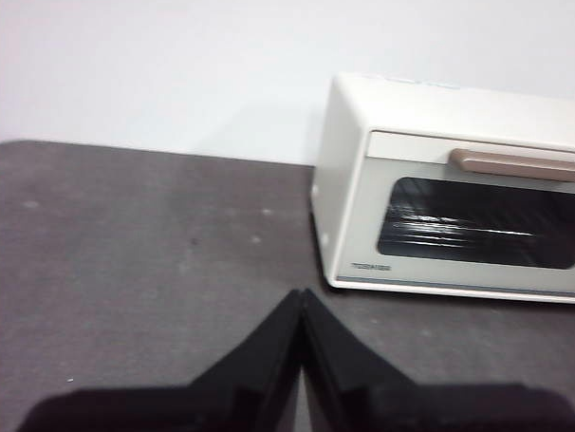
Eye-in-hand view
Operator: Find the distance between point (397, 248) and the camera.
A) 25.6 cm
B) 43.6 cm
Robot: B) 43.6 cm
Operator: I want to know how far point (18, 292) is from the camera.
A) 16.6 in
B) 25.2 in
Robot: A) 16.6 in
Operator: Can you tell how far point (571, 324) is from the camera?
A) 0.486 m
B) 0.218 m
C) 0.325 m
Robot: A) 0.486 m
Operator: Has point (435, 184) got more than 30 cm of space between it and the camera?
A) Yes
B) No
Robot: A) Yes
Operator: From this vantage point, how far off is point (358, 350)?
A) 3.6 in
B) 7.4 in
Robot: A) 3.6 in
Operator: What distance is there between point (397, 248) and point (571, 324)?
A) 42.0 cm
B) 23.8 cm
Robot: B) 23.8 cm
